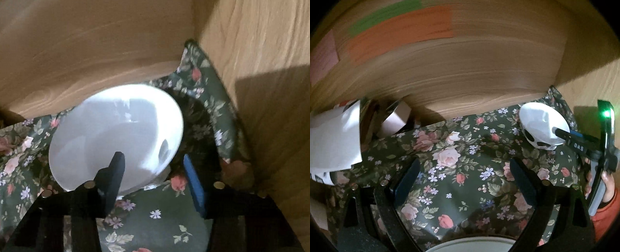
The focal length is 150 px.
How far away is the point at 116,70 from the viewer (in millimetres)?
228

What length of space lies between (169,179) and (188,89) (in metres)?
0.130

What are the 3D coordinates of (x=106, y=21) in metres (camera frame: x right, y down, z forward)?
(-0.066, -0.143, 0.160)

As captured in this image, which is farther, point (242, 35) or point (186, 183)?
point (186, 183)

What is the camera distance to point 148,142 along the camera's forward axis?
6.51 inches

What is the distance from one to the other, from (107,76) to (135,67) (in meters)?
0.049

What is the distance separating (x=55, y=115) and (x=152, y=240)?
26.5 cm

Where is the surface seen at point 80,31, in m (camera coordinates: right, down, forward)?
(-0.106, -0.133, 0.163)

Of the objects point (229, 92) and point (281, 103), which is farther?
point (229, 92)

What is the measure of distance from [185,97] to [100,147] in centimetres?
13.0

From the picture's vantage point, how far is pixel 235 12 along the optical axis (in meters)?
0.069

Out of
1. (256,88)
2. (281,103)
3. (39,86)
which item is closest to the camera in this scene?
(281,103)

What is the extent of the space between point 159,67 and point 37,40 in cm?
21.0

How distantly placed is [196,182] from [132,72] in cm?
20.6

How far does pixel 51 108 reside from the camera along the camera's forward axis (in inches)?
9.95

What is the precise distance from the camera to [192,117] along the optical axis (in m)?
0.181

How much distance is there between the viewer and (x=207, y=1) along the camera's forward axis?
0.315ft

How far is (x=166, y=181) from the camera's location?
0.447 ft

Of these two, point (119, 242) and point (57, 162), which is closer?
point (119, 242)

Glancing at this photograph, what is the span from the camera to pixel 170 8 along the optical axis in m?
0.159

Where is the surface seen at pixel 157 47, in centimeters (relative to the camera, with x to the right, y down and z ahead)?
(0.4, -12.0, 20.8)

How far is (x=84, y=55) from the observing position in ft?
0.638

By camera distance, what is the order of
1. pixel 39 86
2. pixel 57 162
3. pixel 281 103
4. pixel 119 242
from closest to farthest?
pixel 281 103 < pixel 119 242 < pixel 57 162 < pixel 39 86
